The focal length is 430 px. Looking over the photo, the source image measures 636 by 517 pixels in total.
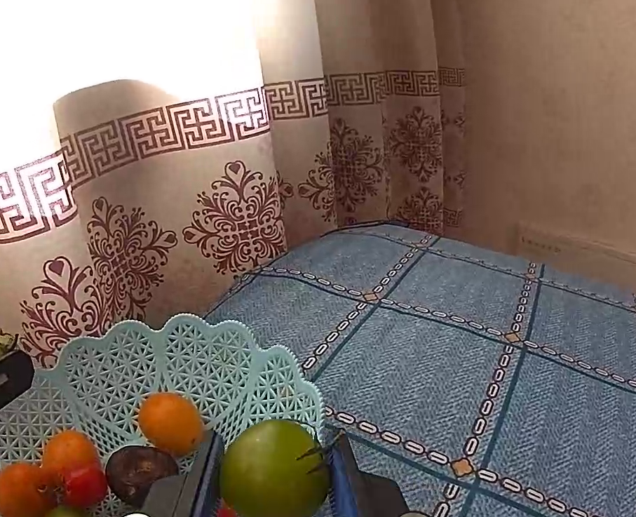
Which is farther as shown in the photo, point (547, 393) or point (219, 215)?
point (219, 215)

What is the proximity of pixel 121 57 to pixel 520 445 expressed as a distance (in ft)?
1.501

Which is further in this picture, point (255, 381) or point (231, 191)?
point (231, 191)

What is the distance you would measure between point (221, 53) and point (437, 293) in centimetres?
30.8

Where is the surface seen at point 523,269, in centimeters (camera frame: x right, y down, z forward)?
(22.1, 0.4, 43.0)

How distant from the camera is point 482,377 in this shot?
27.9 centimetres

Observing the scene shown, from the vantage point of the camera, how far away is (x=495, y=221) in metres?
1.174

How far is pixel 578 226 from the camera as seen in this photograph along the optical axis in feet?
3.409

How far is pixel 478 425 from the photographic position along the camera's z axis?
24.4 cm

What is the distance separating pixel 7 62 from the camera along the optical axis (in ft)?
0.674

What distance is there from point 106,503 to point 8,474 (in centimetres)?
6.3

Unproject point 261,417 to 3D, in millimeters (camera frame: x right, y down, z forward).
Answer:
(-32, 92, 237)

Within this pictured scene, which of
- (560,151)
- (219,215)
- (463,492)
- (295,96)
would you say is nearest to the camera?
(463,492)

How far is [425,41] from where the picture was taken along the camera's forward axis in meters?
0.713

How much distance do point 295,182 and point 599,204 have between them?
892 millimetres

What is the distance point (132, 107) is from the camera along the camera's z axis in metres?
0.389

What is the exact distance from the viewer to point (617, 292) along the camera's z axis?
38.1 centimetres
